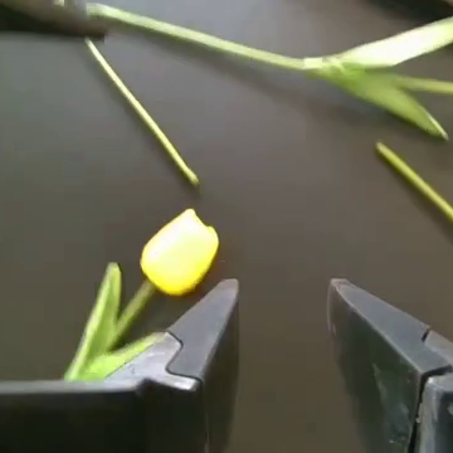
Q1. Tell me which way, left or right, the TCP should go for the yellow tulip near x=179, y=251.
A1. Left

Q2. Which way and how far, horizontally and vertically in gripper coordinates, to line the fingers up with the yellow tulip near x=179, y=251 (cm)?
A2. Left: 5.1 cm; down: 3.6 cm

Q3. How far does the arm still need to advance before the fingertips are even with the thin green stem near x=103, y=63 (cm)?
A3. 23.6 cm

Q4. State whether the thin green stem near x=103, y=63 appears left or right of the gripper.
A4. Left

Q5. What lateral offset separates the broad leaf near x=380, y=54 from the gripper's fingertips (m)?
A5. Right: 0.067 m

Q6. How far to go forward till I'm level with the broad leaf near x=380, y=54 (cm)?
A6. 17.4 cm

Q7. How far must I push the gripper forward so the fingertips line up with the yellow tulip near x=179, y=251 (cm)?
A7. 11.0 cm

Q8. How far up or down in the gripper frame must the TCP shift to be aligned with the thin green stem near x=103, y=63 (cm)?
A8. Up: 6.3 cm

